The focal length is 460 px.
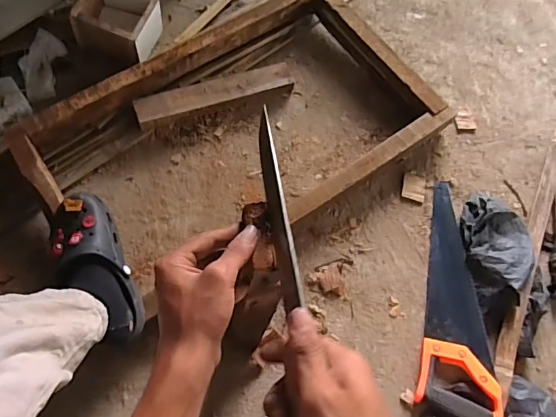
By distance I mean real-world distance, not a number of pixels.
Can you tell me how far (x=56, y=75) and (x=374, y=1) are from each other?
0.797 meters

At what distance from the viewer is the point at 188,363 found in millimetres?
344

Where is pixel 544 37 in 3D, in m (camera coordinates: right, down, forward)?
(0.638, -0.413, 1.119)

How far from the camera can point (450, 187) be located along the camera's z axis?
0.927 metres

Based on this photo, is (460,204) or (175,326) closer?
(175,326)

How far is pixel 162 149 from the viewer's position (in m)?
0.924

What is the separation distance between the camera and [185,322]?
0.356 m

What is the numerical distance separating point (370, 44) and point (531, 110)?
1.245 ft

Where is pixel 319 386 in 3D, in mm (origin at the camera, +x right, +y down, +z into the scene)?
(24, 107, 286)

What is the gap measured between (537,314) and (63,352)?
2.389 ft

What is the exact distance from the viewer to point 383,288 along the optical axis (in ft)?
2.746

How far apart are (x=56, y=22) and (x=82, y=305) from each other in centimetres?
75.7

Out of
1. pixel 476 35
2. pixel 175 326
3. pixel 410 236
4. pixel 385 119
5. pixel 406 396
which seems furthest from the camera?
pixel 476 35

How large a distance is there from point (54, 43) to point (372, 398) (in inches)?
40.88

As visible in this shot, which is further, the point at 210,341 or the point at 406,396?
the point at 406,396

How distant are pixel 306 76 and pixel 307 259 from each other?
0.430 m

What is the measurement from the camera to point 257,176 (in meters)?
0.908

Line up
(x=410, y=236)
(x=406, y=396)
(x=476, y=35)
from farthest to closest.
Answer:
(x=476, y=35) → (x=410, y=236) → (x=406, y=396)

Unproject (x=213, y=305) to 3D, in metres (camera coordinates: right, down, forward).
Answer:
(-0.050, 0.075, 0.357)

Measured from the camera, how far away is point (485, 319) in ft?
2.631

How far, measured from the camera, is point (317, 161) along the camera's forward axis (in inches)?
36.90

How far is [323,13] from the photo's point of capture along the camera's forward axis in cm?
103.7

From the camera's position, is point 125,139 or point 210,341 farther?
point 125,139
